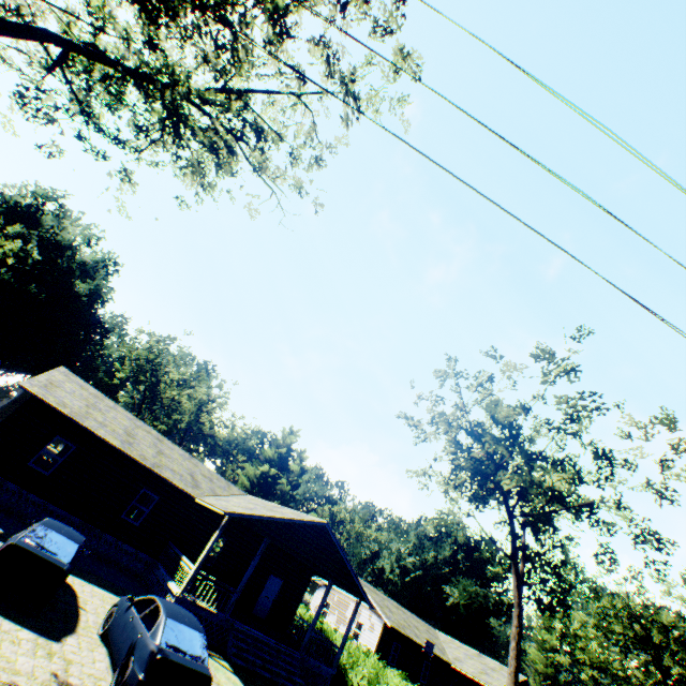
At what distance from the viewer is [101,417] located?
19000 mm

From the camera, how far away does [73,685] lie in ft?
24.0

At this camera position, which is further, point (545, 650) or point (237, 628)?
point (545, 650)

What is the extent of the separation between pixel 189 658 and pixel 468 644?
187 ft

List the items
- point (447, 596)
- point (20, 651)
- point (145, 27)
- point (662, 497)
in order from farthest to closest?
1. point (447, 596)
2. point (662, 497)
3. point (145, 27)
4. point (20, 651)

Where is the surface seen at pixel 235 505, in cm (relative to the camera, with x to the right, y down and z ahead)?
(-586, 884, 1867)

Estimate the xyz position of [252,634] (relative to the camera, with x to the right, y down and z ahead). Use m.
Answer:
(-4.20, 13.50, 15.91)

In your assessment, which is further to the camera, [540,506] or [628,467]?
[540,506]

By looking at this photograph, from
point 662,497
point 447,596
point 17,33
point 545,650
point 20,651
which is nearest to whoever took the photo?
point 20,651

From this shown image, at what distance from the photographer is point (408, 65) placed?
12.4 meters

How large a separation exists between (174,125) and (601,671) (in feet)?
290

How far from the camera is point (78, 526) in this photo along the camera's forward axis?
16.9 meters

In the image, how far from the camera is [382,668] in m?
20.8

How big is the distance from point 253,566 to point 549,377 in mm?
18980

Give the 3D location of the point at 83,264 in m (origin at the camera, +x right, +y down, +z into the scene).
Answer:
(-60.58, -18.36, 79.94)

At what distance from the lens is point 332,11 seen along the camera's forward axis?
39.2ft

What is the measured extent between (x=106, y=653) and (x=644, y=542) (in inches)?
896

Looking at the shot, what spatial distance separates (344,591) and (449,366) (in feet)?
53.7

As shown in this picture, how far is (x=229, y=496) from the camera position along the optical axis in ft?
75.1

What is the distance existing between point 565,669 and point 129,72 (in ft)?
384

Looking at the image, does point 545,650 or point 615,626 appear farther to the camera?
point 545,650

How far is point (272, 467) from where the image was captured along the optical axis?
61.5 meters

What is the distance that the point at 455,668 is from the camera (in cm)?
3534
